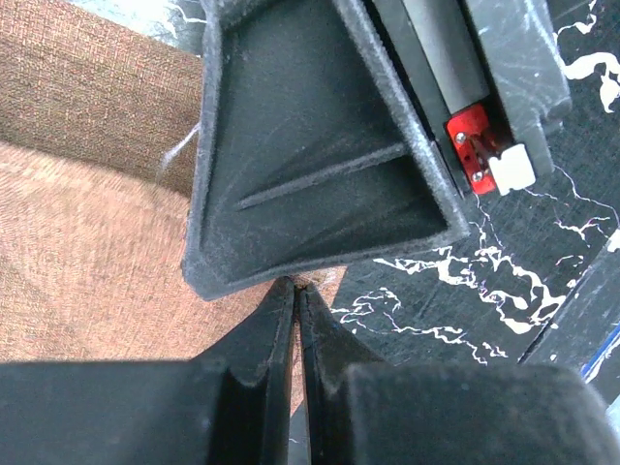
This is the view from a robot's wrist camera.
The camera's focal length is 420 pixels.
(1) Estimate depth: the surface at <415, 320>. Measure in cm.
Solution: Close to 26.4 centimeters.
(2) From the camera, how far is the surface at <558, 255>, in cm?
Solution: That's 28.0 centimeters.
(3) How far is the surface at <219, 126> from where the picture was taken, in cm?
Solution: Its depth is about 9.1 centimeters.
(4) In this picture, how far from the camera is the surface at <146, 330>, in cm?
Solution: Around 21.0 centimeters.
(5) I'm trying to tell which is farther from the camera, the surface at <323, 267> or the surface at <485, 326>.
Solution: It would be the surface at <485, 326>.
